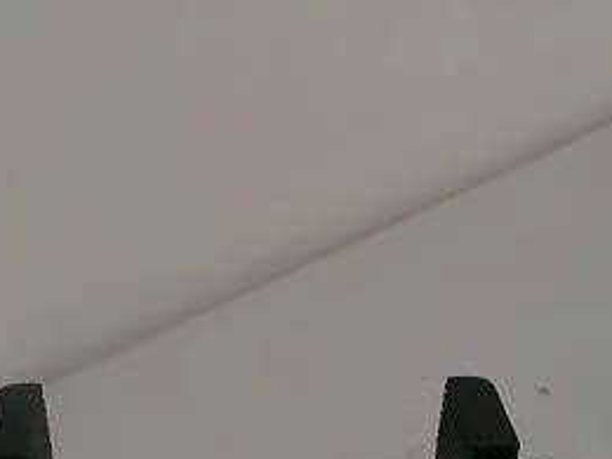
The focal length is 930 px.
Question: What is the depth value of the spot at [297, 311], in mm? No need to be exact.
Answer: 434 mm

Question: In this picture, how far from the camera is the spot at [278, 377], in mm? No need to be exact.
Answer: 393 mm

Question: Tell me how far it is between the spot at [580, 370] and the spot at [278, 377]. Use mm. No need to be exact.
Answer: 121 mm

